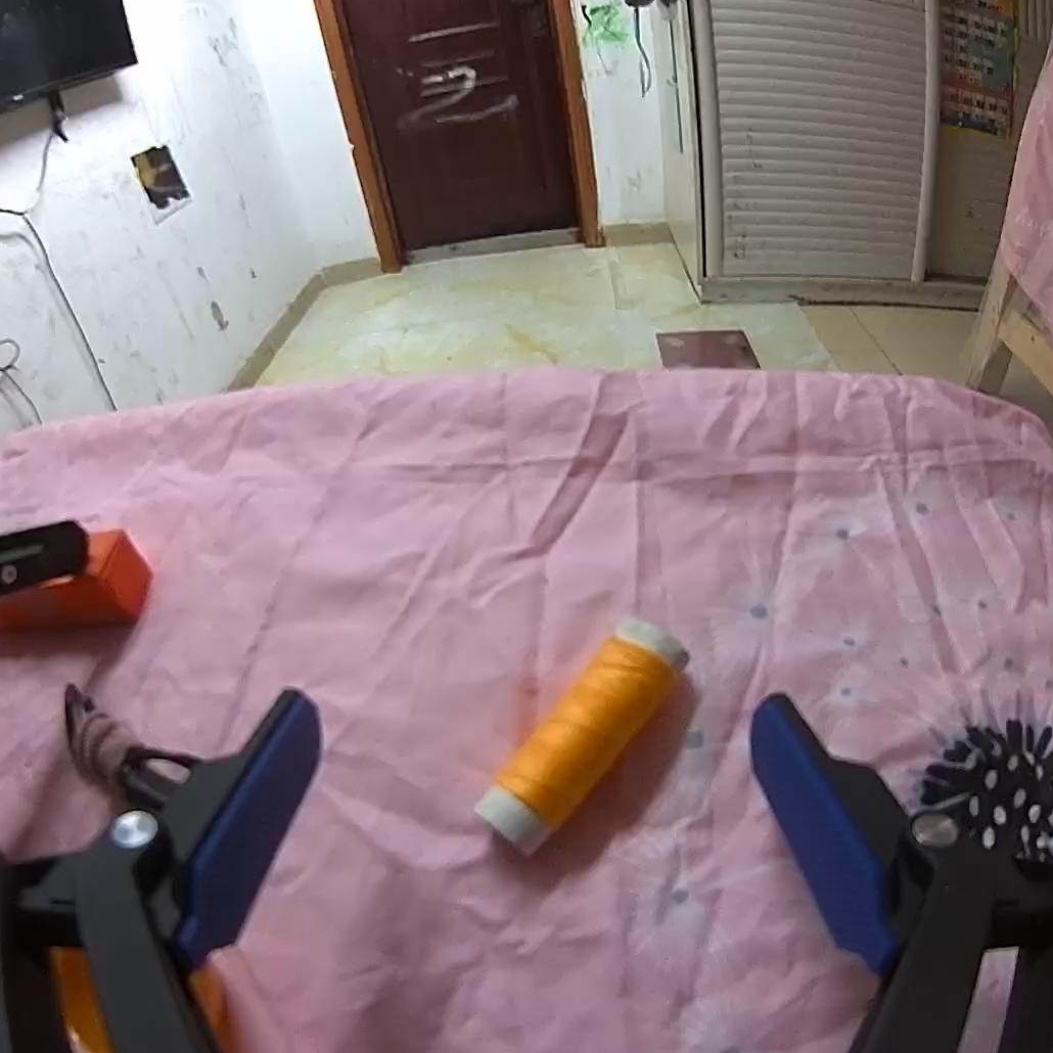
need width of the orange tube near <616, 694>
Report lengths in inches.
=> 0.7
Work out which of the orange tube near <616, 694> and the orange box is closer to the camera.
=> orange tube
